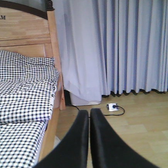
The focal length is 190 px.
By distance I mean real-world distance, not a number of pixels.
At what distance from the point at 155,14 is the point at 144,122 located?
1.143 m

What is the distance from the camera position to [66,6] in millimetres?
1865

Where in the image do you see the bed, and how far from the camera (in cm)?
(7, 90), 120.8 cm

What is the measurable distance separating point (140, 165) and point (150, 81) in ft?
7.705

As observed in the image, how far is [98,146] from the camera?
0.081m

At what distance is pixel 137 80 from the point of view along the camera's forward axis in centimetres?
226.6

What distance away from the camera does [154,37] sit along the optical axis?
2.105 meters

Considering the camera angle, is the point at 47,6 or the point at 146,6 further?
the point at 146,6

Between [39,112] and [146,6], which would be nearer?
[39,112]

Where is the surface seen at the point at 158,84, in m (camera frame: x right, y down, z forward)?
(0.893, 0.011, 2.305)

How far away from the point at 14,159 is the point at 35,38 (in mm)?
1286

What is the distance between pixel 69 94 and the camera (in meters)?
2.120

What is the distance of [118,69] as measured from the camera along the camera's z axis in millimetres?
2193

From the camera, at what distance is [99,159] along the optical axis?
74mm

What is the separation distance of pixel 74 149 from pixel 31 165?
0.800 m

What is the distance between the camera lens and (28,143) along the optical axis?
0.880m

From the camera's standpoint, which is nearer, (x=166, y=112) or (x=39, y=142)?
(x=39, y=142)

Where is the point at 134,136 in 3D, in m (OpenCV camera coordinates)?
(0.424, 0.441, 1.630)
